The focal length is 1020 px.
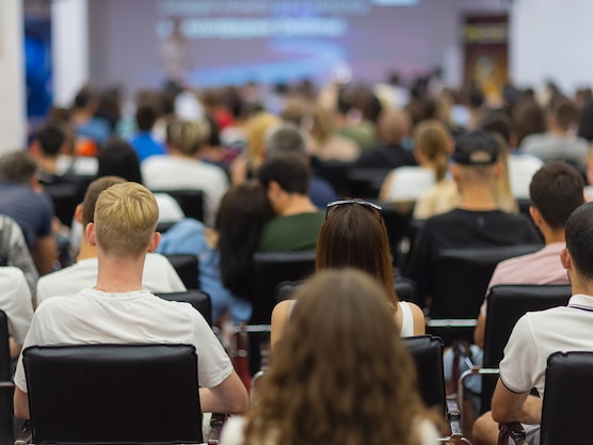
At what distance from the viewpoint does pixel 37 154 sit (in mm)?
7280

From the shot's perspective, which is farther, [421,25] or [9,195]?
[421,25]

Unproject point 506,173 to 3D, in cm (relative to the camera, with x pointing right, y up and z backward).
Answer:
(103, 24, -503)

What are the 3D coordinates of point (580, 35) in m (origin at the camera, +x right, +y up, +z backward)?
(4.21, 2.76, -15.21)

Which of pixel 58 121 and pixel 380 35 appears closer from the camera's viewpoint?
pixel 58 121

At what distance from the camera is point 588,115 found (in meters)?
8.76

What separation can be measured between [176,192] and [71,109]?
6.82m

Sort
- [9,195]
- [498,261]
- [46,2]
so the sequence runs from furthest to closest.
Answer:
[46,2] > [9,195] > [498,261]

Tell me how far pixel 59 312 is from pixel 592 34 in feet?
43.2

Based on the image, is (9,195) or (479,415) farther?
(9,195)

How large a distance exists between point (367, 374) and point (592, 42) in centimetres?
1389

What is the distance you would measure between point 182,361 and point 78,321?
360 millimetres

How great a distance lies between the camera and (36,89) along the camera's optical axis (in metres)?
17.2

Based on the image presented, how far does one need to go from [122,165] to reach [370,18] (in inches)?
682

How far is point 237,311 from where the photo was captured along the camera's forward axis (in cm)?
455

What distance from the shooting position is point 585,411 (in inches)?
94.6

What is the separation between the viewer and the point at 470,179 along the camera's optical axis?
4.59 m

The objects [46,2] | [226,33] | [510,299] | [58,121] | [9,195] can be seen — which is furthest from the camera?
[226,33]

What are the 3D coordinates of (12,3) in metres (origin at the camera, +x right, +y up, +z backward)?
(-2.62, 2.02, -9.42)

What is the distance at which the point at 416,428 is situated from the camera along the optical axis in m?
1.69

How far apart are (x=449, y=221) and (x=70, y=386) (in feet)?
7.68

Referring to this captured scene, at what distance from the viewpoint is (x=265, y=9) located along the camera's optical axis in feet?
70.0

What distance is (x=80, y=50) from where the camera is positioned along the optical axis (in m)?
18.0
